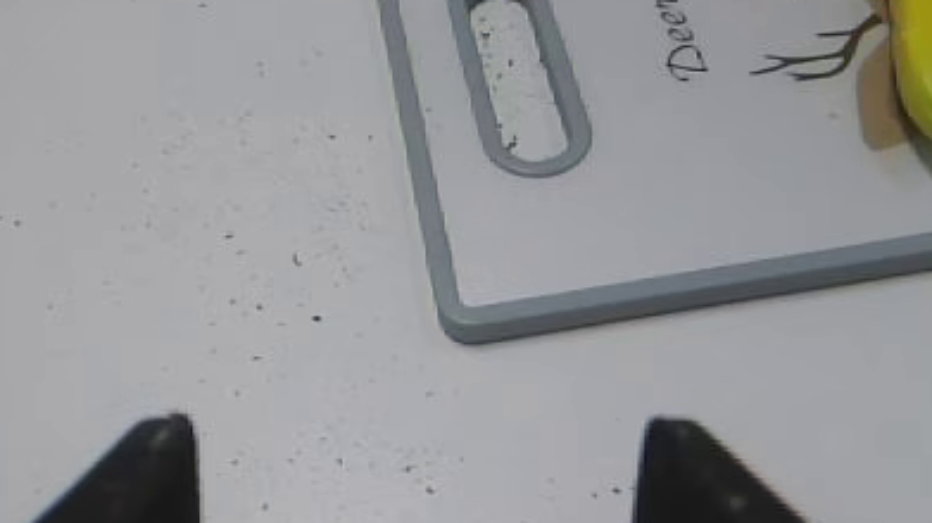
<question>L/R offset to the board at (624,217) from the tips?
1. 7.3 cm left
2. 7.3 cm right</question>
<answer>2. 7.3 cm right</answer>
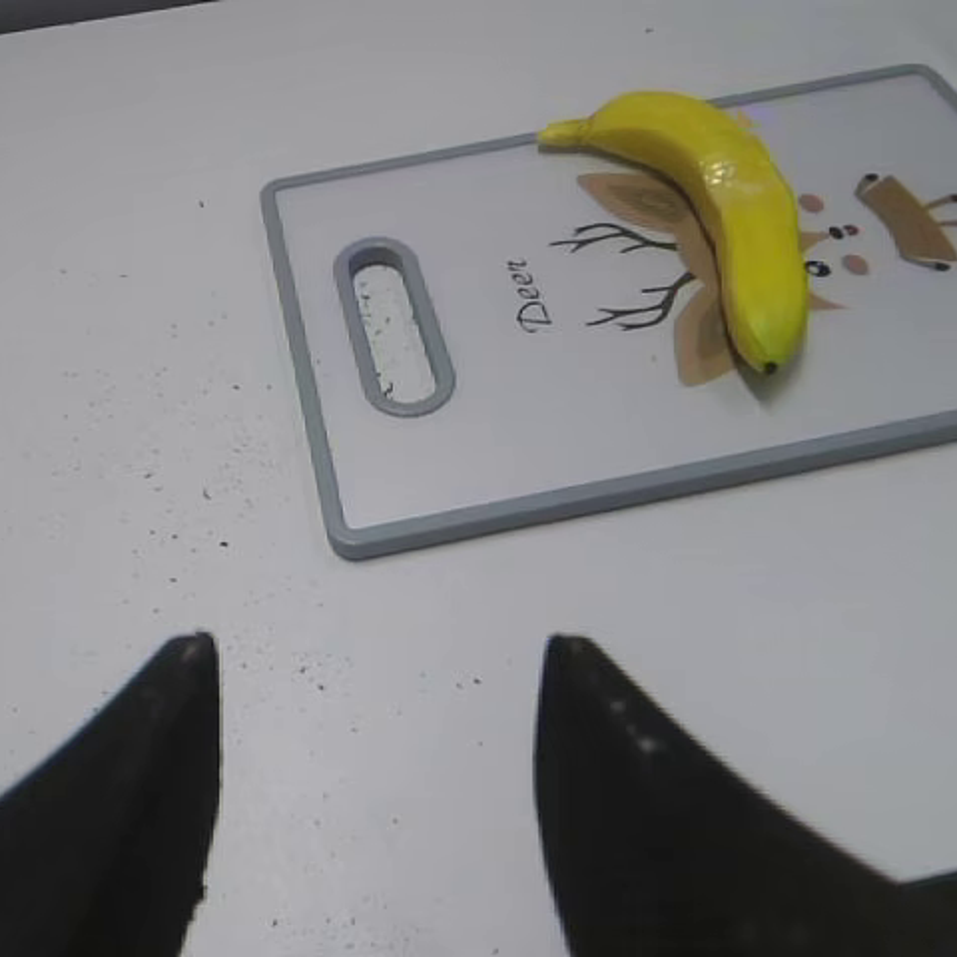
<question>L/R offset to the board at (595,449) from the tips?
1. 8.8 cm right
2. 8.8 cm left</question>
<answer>1. 8.8 cm right</answer>
